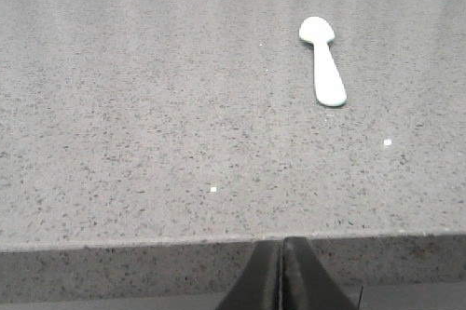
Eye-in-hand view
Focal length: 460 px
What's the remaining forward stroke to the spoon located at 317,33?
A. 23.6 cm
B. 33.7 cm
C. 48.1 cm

B

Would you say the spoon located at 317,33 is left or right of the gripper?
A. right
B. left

A

